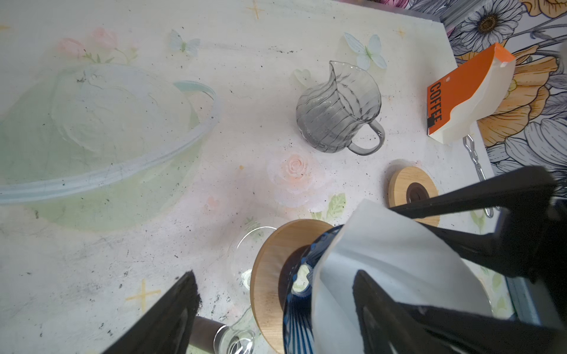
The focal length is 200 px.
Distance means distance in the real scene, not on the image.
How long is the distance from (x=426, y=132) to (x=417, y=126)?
1.25 inches

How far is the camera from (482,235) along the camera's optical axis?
5.29 inches

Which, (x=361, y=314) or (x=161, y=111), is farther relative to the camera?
(x=161, y=111)

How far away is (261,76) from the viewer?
329 mm

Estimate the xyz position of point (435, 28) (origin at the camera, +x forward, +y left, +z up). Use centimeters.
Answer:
(55.6, -44.5, 37.1)

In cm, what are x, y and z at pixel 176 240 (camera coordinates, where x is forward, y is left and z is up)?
(24.2, 12.2, -8.0)

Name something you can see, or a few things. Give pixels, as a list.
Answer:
- grey glass pitcher (334, 113)
- white paper coffee filter (383, 251)

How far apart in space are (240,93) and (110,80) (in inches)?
6.47

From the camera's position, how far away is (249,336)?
0.505 ft

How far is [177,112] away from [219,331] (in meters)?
0.242

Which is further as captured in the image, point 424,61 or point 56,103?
point 424,61

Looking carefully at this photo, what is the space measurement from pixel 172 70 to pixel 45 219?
21.4cm

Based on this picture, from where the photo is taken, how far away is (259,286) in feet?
0.487

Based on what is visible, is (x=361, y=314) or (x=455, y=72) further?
(x=455, y=72)

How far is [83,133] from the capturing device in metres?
0.231

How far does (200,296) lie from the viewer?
0.240m

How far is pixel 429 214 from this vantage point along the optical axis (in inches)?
5.04

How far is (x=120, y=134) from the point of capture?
24.3 cm
